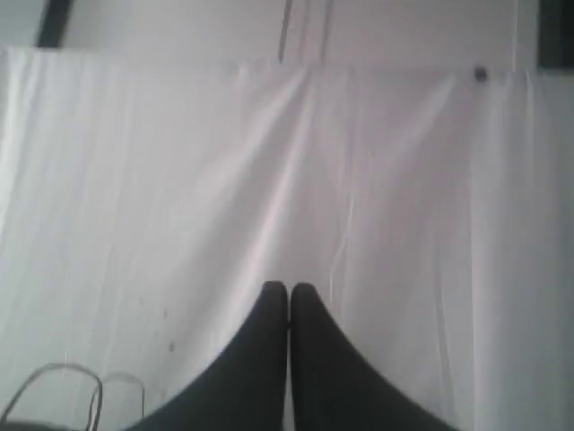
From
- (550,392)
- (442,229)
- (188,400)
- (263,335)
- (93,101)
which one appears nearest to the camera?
(188,400)

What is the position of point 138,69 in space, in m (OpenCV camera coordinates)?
(-0.280, -0.241, 0.843)

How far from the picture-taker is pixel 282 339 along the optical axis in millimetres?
93

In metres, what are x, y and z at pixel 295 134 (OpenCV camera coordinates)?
(0.016, -0.110, 0.776)

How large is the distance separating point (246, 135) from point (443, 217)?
367 millimetres

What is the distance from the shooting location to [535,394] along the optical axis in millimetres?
610

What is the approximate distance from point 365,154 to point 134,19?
0.54 metres

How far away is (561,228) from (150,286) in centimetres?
65.4

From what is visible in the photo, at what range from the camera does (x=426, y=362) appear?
66.0 cm

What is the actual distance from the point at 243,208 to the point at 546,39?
2.056ft

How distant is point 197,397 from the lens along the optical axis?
0.07 m

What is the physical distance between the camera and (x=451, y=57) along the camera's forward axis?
0.82 m

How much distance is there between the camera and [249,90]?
81.5 centimetres

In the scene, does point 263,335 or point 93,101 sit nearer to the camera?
point 263,335

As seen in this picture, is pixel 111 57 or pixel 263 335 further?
pixel 111 57

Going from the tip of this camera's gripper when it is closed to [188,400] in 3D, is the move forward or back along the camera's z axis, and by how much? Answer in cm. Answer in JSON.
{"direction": "back", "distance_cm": 5.4}

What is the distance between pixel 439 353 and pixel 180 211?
0.47 meters

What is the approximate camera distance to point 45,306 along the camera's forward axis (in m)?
0.75

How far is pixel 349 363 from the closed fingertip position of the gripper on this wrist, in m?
0.04

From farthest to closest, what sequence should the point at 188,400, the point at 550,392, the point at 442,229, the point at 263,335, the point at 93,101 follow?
the point at 93,101 > the point at 442,229 > the point at 550,392 > the point at 263,335 > the point at 188,400

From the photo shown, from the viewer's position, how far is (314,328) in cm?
9.0

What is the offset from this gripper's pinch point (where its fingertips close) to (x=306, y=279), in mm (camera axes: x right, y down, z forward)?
(32, 99, 581)

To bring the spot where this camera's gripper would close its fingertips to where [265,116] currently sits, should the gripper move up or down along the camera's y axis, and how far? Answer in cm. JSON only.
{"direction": "up", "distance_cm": 17.6}

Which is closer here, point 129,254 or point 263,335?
point 263,335

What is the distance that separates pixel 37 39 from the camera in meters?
0.90

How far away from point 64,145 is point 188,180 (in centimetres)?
24.3

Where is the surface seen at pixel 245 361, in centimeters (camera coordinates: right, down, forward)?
(-0.7, 2.9, 7.8)
